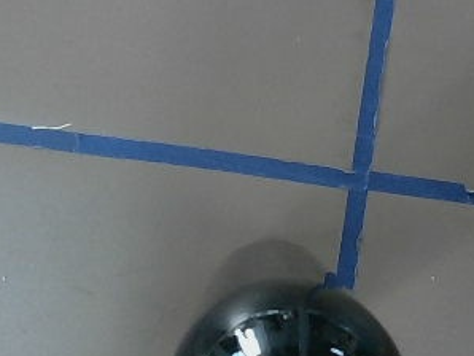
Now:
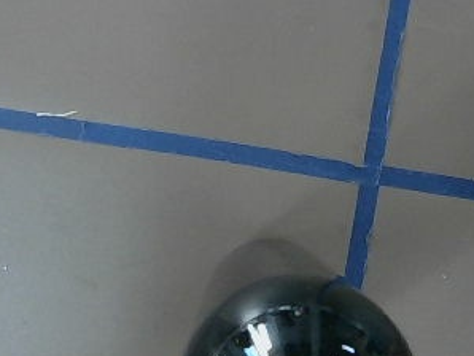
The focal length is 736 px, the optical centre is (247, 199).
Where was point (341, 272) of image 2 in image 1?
[331, 275]
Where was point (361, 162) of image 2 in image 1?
[350, 168]
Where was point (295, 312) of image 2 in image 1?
[283, 316]
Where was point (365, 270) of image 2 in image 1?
[355, 273]
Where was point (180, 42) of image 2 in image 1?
[171, 54]
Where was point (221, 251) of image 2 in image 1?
[215, 258]
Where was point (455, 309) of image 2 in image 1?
[445, 309]
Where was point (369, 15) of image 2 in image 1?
[355, 25]
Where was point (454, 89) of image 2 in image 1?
[438, 95]
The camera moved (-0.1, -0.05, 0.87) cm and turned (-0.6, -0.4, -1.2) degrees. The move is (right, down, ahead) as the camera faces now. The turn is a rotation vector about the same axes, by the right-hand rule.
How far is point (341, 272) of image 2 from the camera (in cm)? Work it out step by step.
Same point in image 1: (331, 275)
Lens distortion: small
Without the rotation = (331, 275) rotated by (0.6, 0.4, 1.2) degrees = (335, 269)
Parallax in x = 335 − 341 = -6 px, too small to triangulate
Estimated depth ≈ 36.5 cm
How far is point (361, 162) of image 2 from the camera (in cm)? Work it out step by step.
Same point in image 1: (350, 168)
Lens distortion: small
Without the rotation = (350, 168) rotated by (0.6, 0.4, 1.2) degrees = (356, 162)
Parallax in x = 356 − 361 = -5 px, too small to triangulate
Estimated depth ≈ 36.4 cm
